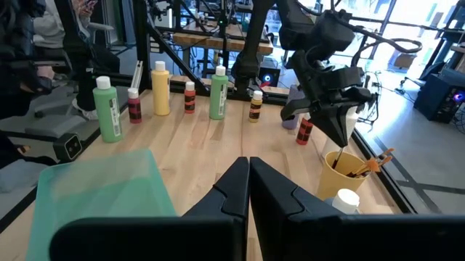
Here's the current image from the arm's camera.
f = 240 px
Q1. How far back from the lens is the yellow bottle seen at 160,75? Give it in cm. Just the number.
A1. 66.5

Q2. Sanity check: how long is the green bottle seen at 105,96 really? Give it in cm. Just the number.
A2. 16.3

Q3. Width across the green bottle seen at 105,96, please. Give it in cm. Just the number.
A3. 4.8

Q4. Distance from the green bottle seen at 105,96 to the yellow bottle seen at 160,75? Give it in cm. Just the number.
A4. 17.6

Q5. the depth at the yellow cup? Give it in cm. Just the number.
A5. 43.2

